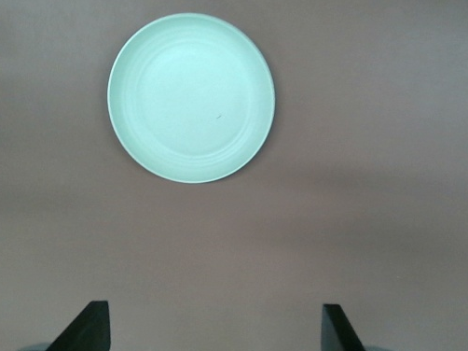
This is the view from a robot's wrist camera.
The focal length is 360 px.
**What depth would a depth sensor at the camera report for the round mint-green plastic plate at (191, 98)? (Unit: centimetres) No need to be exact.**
The distance from the camera to the round mint-green plastic plate is 51cm.

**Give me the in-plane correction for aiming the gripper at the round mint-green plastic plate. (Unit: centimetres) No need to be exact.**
To aim the arm at the round mint-green plastic plate, jog it 6cm to the left and 13cm up.

